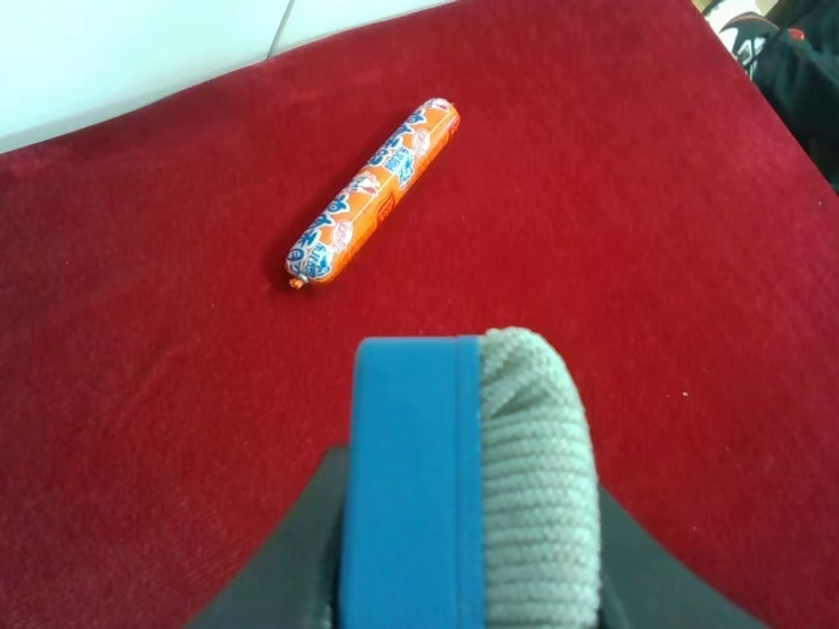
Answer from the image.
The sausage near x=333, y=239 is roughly 0.028 metres across.
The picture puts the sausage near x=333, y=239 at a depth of 0.425 metres.
